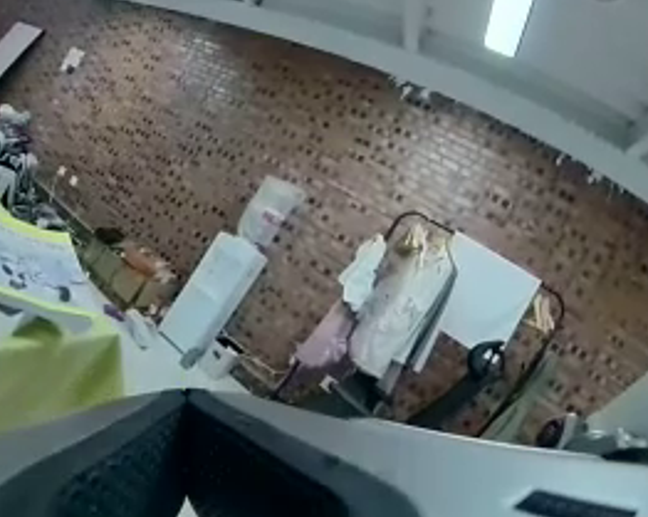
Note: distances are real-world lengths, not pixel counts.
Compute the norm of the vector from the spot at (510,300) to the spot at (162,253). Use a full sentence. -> The real-world distance between the spot at (510,300) and the spot at (162,253) is approximately 2.39 m.
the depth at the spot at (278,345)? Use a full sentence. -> The spot at (278,345) lies at roughly 2.63 m from the camera.
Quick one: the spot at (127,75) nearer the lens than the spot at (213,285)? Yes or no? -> No.
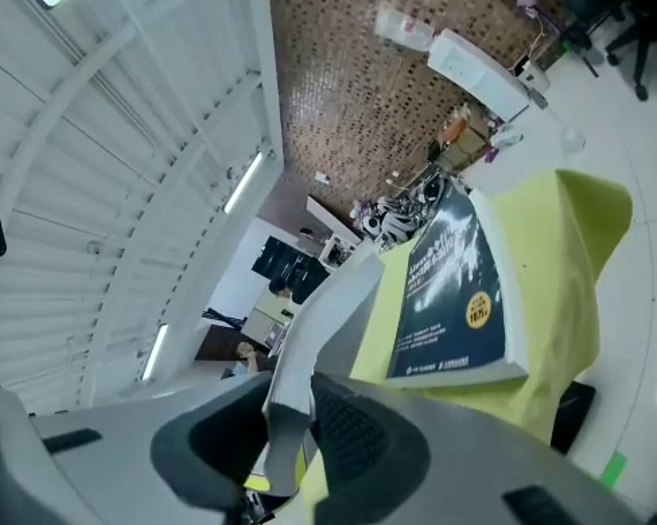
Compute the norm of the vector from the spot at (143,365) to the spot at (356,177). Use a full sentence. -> The real-world distance between the spot at (143,365) and the spot at (356,177) is approximately 5.75 m.
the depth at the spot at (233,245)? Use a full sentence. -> The spot at (233,245) lies at roughly 4.06 m from the camera.
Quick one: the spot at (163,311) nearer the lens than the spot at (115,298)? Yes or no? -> No.
